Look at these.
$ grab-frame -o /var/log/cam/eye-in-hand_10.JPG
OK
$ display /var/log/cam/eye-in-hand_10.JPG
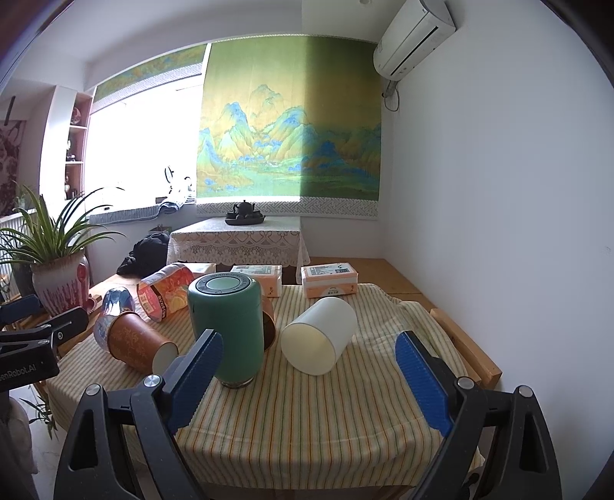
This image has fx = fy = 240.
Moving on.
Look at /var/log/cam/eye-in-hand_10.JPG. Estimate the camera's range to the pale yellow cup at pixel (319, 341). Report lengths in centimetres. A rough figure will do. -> 26 cm
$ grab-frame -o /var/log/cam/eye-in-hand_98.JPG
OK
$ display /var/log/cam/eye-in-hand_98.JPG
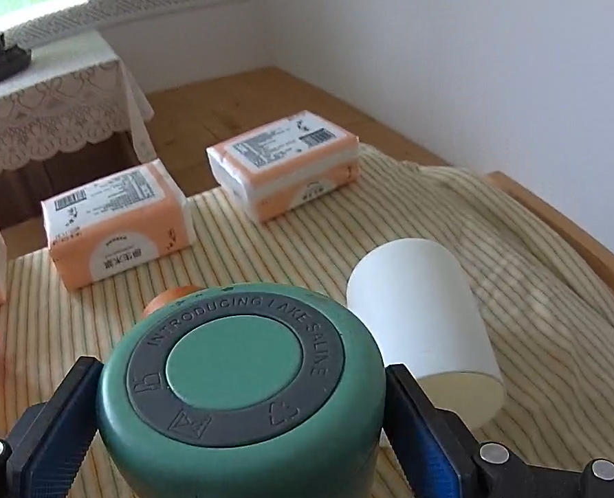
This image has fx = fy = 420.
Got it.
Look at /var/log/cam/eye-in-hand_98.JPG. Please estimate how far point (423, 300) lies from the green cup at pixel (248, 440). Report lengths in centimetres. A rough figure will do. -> 14 cm
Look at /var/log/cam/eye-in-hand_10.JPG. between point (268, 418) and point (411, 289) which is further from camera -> point (411, 289)
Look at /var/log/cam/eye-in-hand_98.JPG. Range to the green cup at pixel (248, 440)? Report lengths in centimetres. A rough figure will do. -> 8 cm
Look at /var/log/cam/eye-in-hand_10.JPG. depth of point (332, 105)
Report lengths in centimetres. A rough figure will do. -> 155 cm
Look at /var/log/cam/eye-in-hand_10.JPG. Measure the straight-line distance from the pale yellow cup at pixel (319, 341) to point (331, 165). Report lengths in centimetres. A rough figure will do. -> 171 cm
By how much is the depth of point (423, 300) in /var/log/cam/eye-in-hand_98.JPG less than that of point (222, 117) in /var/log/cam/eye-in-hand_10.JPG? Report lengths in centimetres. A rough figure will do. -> 135 cm
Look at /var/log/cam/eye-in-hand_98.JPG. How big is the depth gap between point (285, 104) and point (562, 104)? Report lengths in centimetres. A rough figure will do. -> 69 cm
